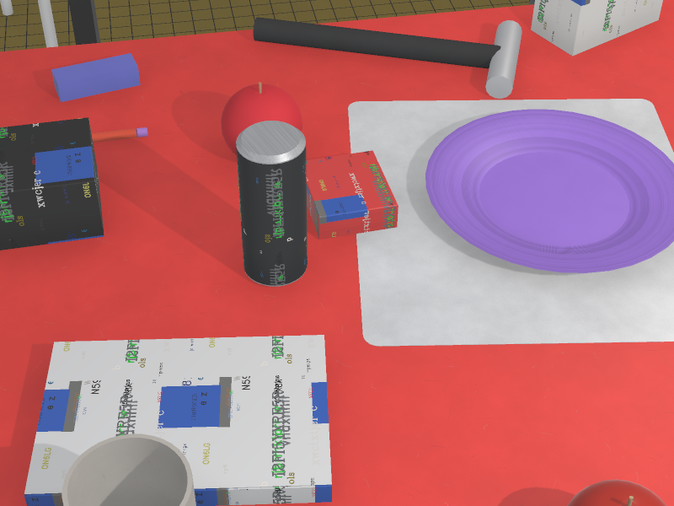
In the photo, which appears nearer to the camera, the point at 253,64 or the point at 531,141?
the point at 531,141

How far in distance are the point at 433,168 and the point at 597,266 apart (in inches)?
7.09

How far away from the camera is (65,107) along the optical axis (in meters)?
1.109

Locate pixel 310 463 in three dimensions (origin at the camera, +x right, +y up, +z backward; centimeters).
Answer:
(-1.8, -14.4, -76.4)

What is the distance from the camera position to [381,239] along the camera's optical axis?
965 mm

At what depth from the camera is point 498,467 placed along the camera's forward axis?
0.786 meters

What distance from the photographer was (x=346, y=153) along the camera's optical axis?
41.58 inches

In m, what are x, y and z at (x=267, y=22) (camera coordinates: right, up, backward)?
(-0.074, 0.244, -1.184)

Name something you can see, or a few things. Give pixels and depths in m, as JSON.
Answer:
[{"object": "hammer", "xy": [406, 46], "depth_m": 1.161}, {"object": "can", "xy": [273, 201], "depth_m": 0.855}]

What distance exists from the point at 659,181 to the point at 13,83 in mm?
643

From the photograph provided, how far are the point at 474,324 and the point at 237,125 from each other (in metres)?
0.285

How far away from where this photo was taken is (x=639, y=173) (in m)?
1.020

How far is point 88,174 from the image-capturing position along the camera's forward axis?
3.048 ft

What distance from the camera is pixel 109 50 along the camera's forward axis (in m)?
1.188

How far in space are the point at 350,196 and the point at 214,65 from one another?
0.934 feet

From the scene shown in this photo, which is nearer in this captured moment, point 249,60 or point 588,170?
point 588,170

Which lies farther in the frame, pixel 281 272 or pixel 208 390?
pixel 281 272

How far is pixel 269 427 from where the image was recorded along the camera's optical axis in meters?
0.787
